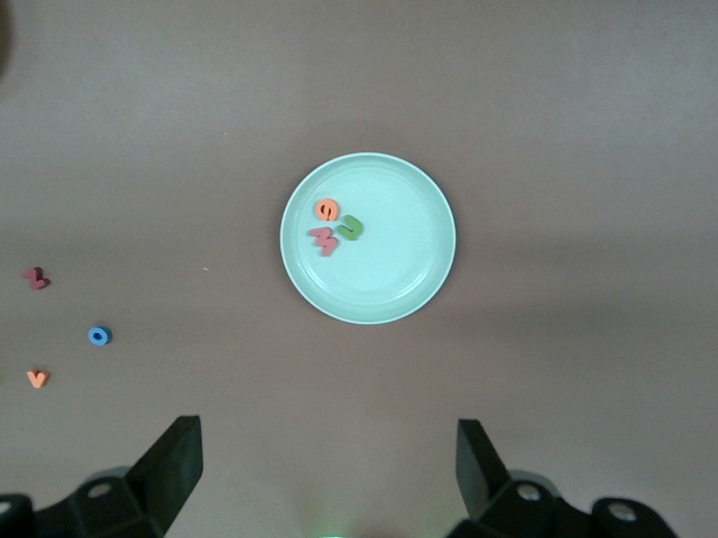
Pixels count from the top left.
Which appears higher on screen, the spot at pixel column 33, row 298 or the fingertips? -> the spot at pixel column 33, row 298
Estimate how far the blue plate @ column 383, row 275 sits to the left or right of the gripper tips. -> 4.0 centimeters to the right
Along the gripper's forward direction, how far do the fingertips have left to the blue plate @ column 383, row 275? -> approx. 36.4 centimeters
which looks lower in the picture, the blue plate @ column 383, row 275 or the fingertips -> the fingertips
